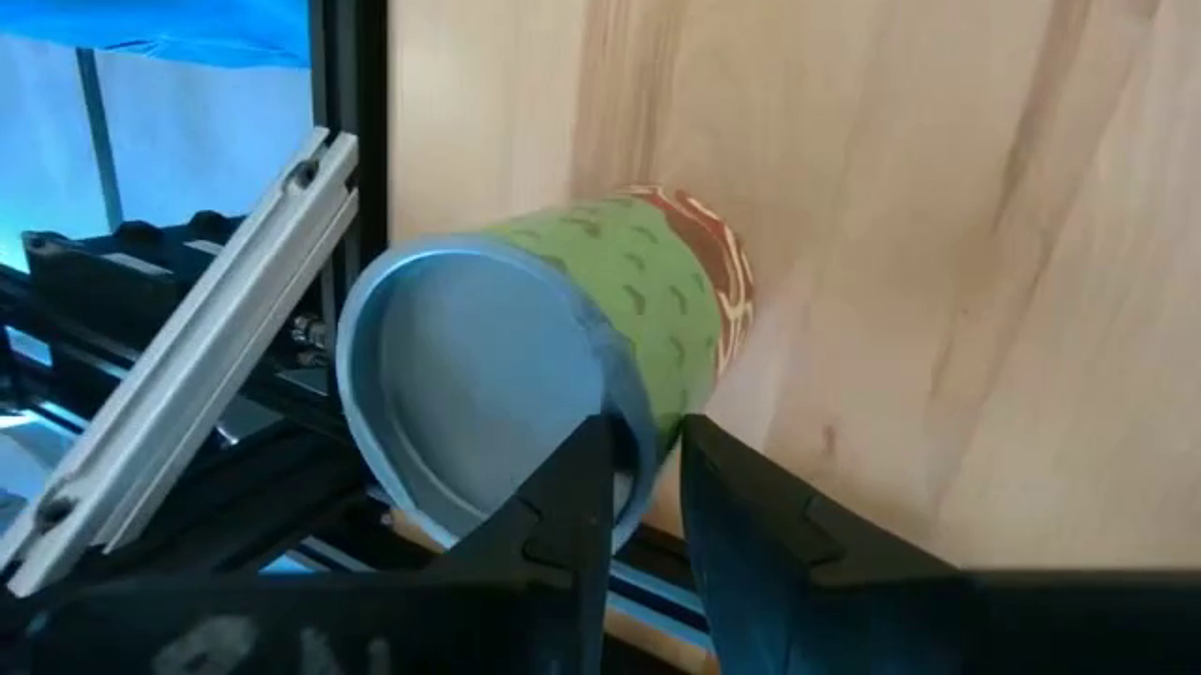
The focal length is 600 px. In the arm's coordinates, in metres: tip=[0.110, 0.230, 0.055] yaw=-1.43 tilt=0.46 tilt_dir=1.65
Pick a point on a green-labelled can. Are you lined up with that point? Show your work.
Green-labelled can: pixel (545, 366)
Where the gripper would land: (728, 343)
Gap right in the image ≈ -0.018 m
Gap up in the image ≈ 0.013 m (measured in the arm's xy plane; from this camera angle, the point appears below the landing spot)
Image right, in the arm's axes = (cos(yaw), sin(yaw)) = (cos(-1.43), sin(-1.43)) = (0.140, -0.990)
Image up, in the arm's axes = (-sin(yaw), cos(yaw)) = (0.990, 0.140)
Move = gap right * image right + gap up * image up = -0.018 * (0.140, -0.990) + 0.013 * (0.990, 0.140) = (0.010, 0.020) m
New position = tip + move = (0.110, 0.230) + (0.010, 0.020) = (0.120, 0.250) m
Distance to move = sqrt(0.010^2 + 0.020^2) = 0.022 m
Lined up (within 0.02 m)? 0.022 >= 0.02, so no
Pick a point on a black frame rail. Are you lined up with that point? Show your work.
Black frame rail: pixel (349, 141)
Where the gripper would land: (728, 343)
Gap right in the image ≈ -0.135 m
Gap up in the image ≈ 0.047 m
Image right, in the arm's axes = (cos(yaw), sin(yaw)) = (cos(-1.43), sin(-1.43)) = (0.140, -0.990)
Image up, in the arm's axes = (-sin(yaw), cos(yaw)) = (0.990, 0.140)
Move = gap right * image right + gap up * image up = -0.135 * (0.140, -0.990) + 0.047 * (0.990, 0.140) = (0.028, 0.140) m
New position = tip + move = (0.110, 0.230) + (0.028, 0.140) = (0.138, 0.370) m
Distance to move = sqrt(0.028^2 + 0.140^2) = 0.143 m
Lined up (within 0.02 m)? 0.143 >= 0.02, so no
